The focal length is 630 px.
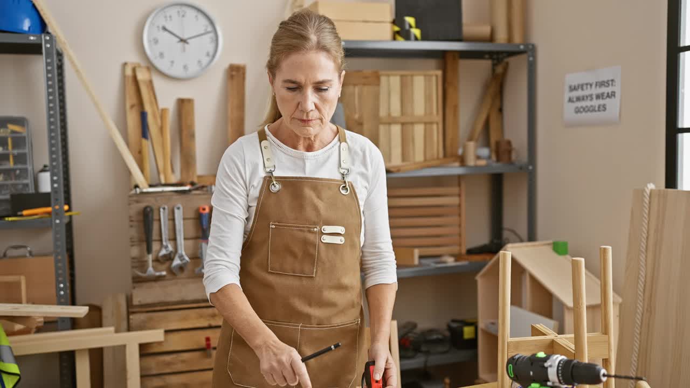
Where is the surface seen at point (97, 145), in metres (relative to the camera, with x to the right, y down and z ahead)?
(-1.22, -0.24, 3.10)

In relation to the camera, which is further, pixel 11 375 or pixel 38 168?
pixel 38 168

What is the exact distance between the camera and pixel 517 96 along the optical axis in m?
3.46

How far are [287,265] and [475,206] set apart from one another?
225 centimetres

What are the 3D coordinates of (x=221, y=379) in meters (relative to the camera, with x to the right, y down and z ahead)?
(-0.33, 0.49, 1.66)

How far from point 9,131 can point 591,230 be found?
269cm

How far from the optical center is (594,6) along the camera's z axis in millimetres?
2828

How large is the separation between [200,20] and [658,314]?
244 cm

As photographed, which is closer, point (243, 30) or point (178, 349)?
point (178, 349)

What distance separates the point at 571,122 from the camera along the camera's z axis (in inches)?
118

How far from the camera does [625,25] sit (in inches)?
104

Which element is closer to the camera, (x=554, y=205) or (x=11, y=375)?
(x=11, y=375)

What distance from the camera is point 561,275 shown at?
9.02 ft

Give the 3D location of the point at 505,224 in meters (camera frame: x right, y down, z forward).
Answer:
(0.93, 0.18, 3.65)

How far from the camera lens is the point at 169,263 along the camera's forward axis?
2.80 metres

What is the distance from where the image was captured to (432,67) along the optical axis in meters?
3.55

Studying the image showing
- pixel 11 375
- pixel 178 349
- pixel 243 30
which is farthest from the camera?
pixel 243 30

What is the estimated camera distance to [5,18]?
2.54 meters

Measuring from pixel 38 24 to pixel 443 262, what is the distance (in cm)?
218

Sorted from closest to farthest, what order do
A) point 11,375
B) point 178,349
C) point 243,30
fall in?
point 11,375 → point 178,349 → point 243,30

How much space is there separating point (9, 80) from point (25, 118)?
9.9 inches

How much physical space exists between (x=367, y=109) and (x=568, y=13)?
1067 mm

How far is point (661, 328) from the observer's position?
2.05 m
